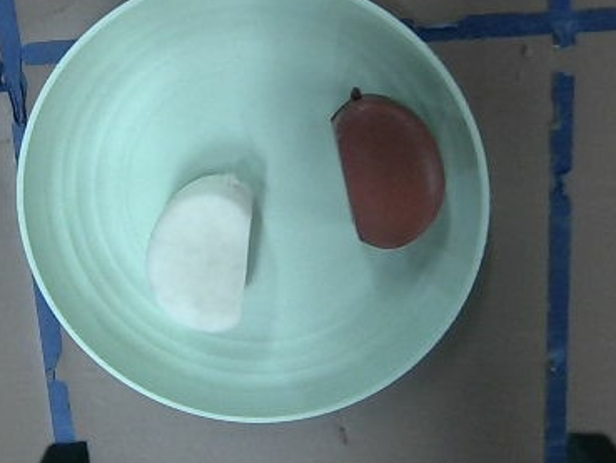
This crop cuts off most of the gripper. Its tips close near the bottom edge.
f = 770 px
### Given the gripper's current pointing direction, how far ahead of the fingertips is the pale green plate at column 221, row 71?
18.9 centimeters in the pointing direction.

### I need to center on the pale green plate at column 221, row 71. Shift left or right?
Confirmed: left.

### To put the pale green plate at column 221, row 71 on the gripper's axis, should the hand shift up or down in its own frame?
Move up.

